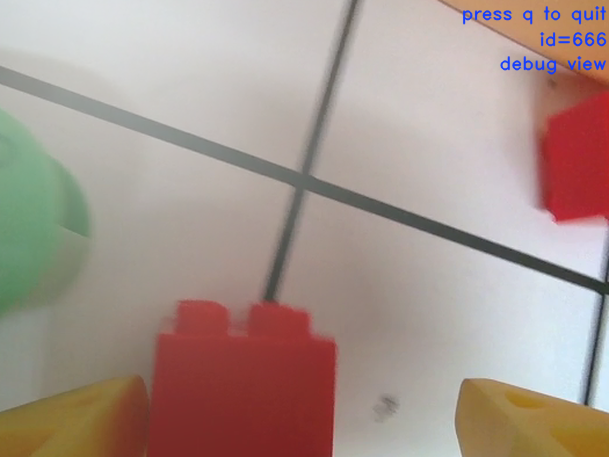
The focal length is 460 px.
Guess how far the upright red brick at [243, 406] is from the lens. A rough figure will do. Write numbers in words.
Three inches.
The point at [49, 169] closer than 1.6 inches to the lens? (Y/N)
N.
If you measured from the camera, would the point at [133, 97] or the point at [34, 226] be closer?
The point at [34, 226].
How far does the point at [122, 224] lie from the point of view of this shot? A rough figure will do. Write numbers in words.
Four inches.
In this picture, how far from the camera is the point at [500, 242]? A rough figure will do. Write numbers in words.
Five inches.
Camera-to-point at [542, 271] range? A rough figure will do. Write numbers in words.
Five inches.
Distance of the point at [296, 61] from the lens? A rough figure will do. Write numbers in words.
Five inches.
